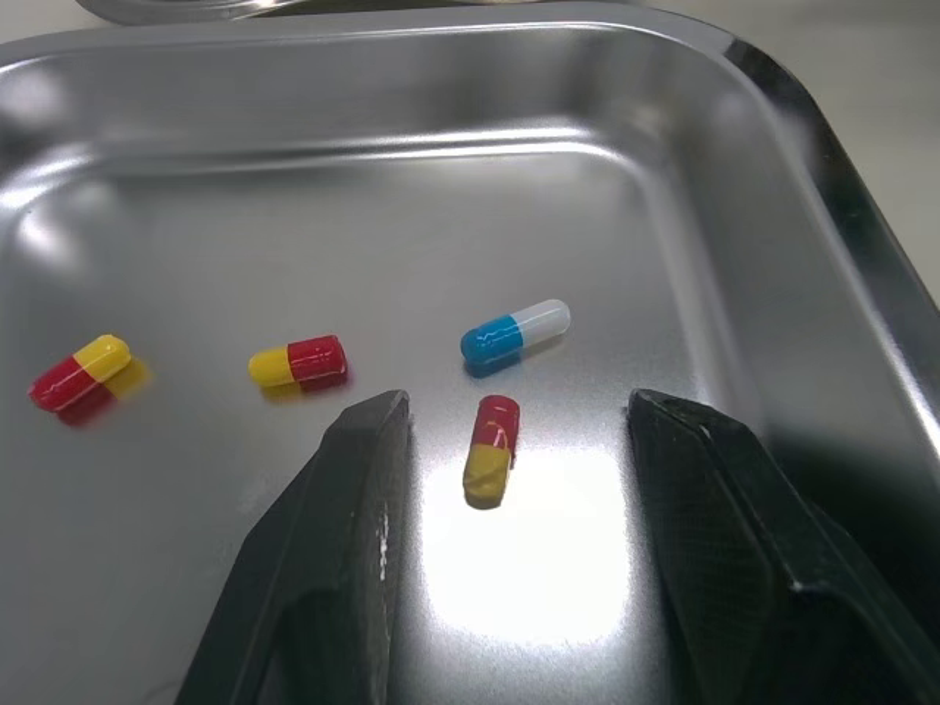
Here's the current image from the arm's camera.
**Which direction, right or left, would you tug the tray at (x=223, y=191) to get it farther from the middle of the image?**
left

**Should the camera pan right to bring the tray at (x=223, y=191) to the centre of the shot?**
no

